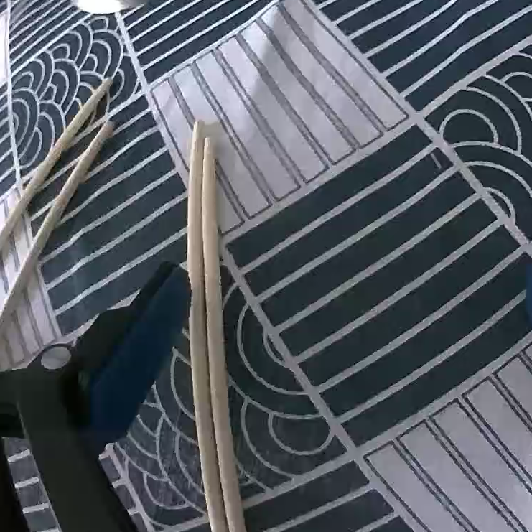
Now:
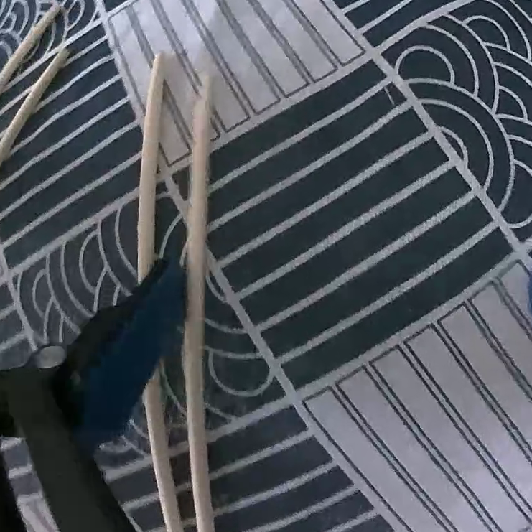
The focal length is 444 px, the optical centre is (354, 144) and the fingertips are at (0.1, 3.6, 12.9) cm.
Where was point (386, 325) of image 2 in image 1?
[445, 380]
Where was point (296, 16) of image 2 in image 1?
[337, 83]
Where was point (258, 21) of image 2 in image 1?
[301, 89]
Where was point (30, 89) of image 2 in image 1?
[76, 161]
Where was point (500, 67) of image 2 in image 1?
out of view
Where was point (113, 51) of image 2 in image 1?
[158, 123]
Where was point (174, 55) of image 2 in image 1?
[218, 126]
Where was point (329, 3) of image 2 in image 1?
[369, 68]
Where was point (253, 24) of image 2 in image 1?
[295, 91]
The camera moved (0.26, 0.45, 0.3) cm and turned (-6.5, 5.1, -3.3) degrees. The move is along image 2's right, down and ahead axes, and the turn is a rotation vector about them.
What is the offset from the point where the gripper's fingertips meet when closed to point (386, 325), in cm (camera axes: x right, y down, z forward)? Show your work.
Same point in image 1: (445, 380)
Lens distortion: too large to triangulate
Depth by eye: about 11.1 cm
Right of the camera: about 0.9 cm
Down from the camera: about 4.8 cm
From the fingertips = (right, down, depth) - fingertips = (0.9, 4.8, 11.1) - (0.1, 3.6, 12.9) = (0.8, 1.2, -1.8) cm
Between the fingers? yes
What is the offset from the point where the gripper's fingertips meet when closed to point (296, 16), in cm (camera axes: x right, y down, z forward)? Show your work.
Same point in image 1: (337, 83)
Lens distortion: too large to triangulate
Depth by eye: about 14.6 cm
Right of the camera: about -2.0 cm
Down from the camera: about -4.4 cm
From the fingertips = (right, down, depth) - fingertips = (-2.0, -4.4, 14.6) - (0.1, 3.6, 12.9) = (-2.1, -8.0, 1.7) cm
Between the fingers? no
